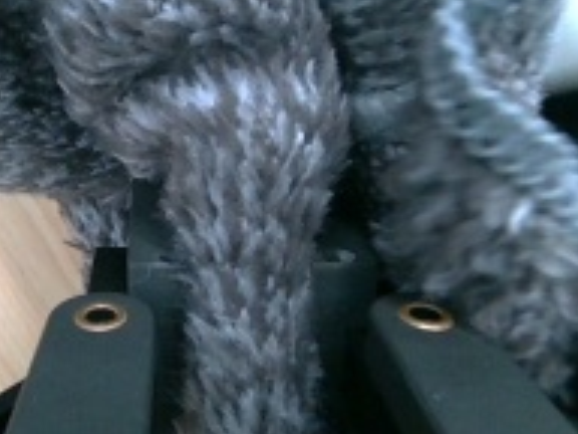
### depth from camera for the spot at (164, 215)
0.081 metres

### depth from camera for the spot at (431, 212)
0.080 metres

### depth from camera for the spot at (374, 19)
0.082 metres

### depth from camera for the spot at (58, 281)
0.155 metres

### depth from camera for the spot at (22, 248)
0.156 metres

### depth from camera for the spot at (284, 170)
0.076 metres

